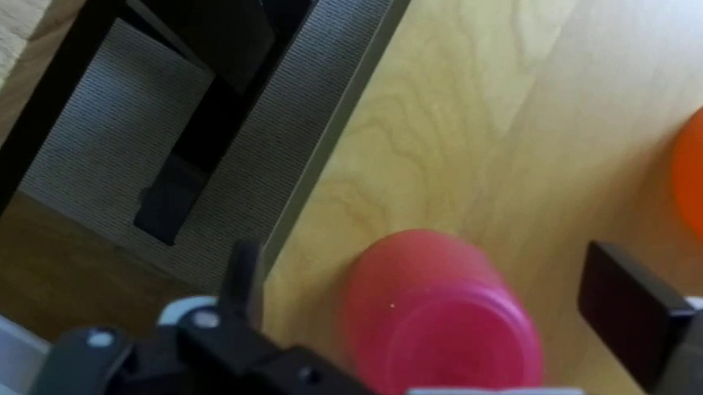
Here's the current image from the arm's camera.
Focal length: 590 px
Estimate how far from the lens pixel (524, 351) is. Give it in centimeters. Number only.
18.7
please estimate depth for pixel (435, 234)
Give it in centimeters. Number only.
25.7
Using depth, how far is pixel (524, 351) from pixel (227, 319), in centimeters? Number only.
10.9
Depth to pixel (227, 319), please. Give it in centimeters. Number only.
11.4
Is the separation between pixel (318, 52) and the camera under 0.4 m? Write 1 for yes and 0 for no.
0
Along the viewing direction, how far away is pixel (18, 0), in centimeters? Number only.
29.7
